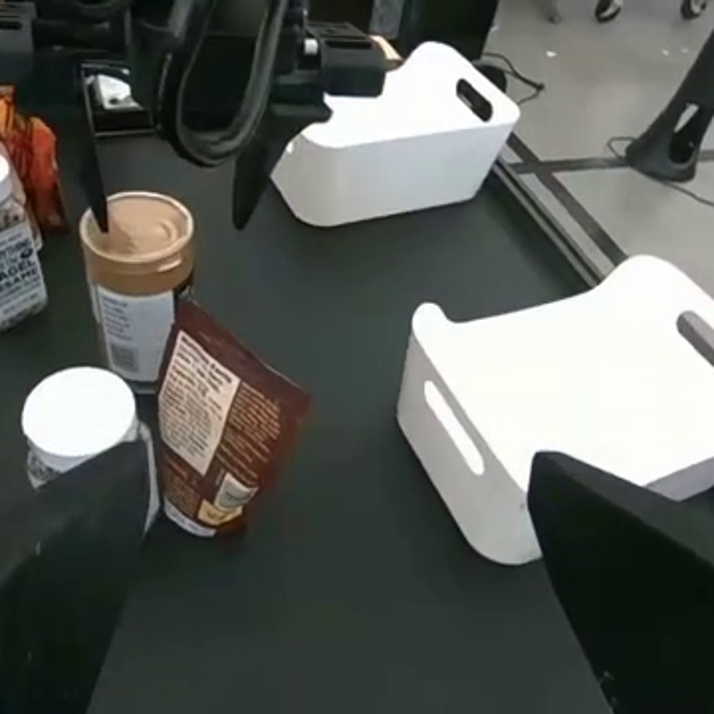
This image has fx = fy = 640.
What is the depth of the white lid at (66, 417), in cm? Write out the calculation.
True size ≈ 4.5 cm
Edges: (26, 437), (130, 388)
Apparent size = √((130 − 26)² + (437 − 388)²) = 115 px
Depth = focal length × true size / apparent size = 640 × 4.5 / 115 = 25.0 cm
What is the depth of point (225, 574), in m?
0.335
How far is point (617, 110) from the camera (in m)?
2.604
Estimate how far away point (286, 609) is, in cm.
32.7
